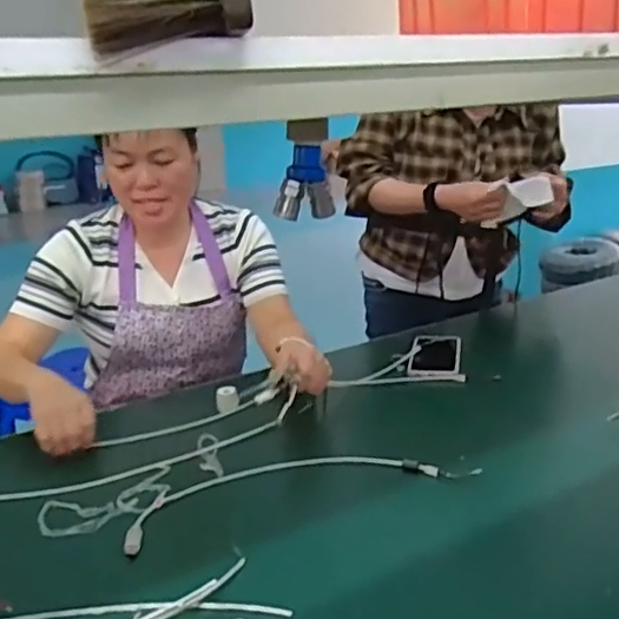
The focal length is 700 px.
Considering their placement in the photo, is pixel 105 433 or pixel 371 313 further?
pixel 371 313

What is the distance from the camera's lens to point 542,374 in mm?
1572

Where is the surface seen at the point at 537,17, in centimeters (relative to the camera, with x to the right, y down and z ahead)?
(21.3, -27.4, 64.9)

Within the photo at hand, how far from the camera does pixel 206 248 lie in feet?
4.126

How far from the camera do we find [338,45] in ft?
1.405

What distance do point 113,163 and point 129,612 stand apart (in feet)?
2.261

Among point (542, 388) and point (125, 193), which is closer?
point (125, 193)

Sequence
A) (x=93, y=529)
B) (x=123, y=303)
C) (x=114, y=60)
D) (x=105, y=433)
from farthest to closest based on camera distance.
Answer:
(x=123, y=303), (x=105, y=433), (x=93, y=529), (x=114, y=60)

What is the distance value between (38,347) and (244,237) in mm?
395

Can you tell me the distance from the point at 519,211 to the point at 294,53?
0.913 m

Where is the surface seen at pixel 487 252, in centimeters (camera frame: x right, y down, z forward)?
(38.1, -12.1, 148.9)

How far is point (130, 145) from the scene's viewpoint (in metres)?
1.074

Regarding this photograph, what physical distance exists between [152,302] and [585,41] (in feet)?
2.772

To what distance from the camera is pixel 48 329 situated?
1169 millimetres

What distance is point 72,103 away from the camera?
362 mm

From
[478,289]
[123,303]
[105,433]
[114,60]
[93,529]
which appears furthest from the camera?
[478,289]

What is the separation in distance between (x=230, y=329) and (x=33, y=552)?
22.93 inches

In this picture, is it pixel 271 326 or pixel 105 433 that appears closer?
pixel 105 433

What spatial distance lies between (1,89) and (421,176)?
1122mm

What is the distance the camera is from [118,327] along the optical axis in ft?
3.987

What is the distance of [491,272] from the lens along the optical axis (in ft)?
4.922

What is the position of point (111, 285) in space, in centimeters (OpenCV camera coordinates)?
(-34.1, -4.1, 120.5)

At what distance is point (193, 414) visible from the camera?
110.7 cm
